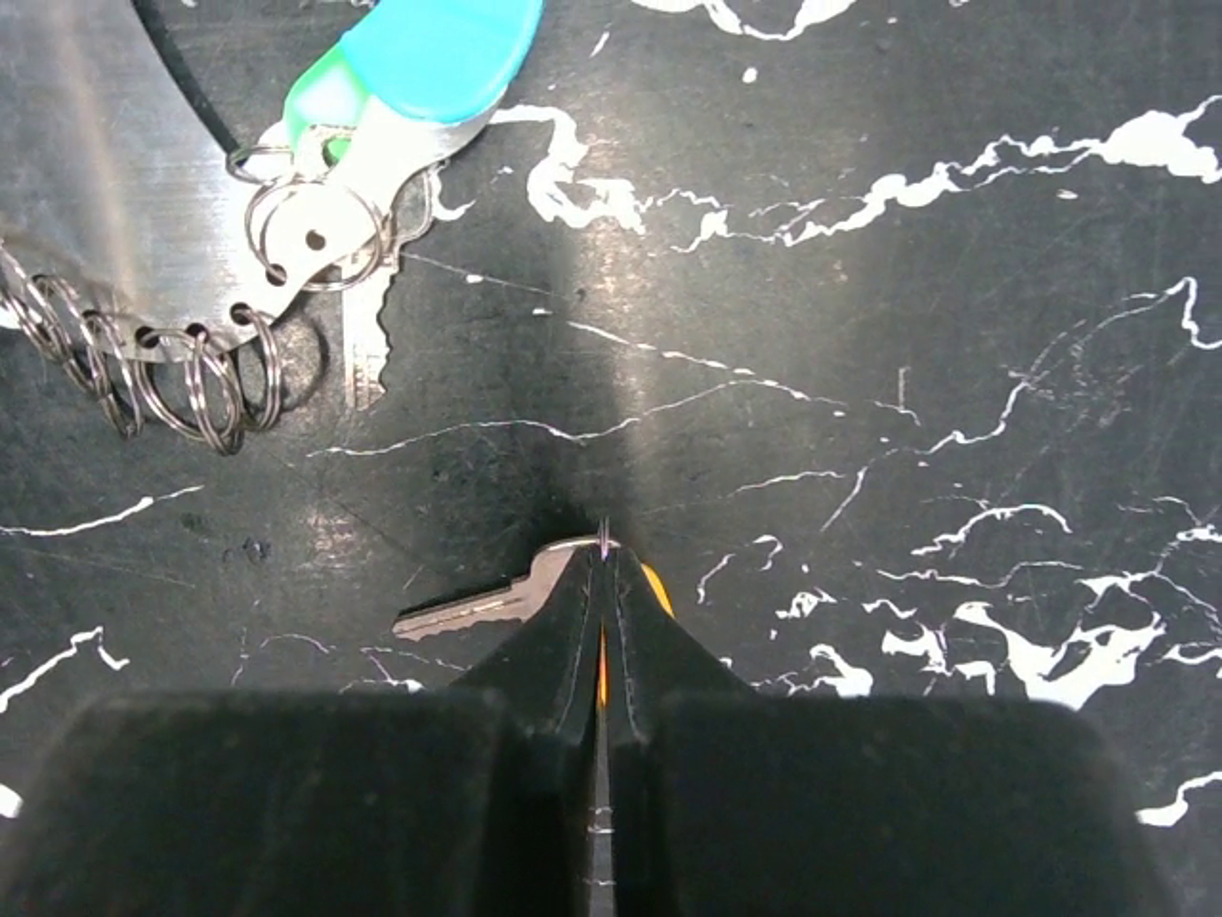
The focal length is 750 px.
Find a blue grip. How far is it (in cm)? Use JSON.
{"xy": [440, 58], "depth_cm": 12.7}
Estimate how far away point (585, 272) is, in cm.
15.0
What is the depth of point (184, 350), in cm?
13.9
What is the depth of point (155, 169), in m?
0.131
